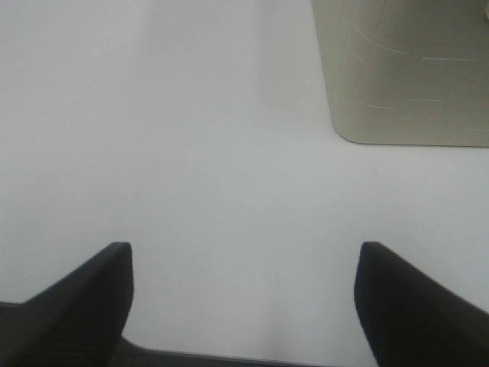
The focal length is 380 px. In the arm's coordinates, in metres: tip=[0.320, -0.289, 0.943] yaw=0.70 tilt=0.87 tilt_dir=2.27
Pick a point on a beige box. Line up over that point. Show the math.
Beige box: pixel (405, 69)
Going straight down, the gripper lands at: (239, 341)
Offset right in the picture ≈ 0.143 m
Offset up in the picture ≈ 0.207 m
Picture right, in the arm's axes = (cos(yaw), sin(yaw)) = (cos(0.70), sin(0.70)) = (0.765, 0.644)
Picture up, in the arm's axes = (-sin(yaw), cos(yaw)) = (-0.644, 0.765)
Move = offset right × picture right + offset up × picture up = 0.143 × (0.765, 0.644) + 0.207 × (-0.644, 0.765) = (-0.024, 0.250) m
New position = tip + move = (0.320, -0.289) + (-0.024, 0.250) = (0.296, -0.039) m
Length of the move = √((-0.024)² + 0.250²) = 0.251 m
Lined up before the move (within 0.02 m)? 0.251 ≥ 0.02, so no
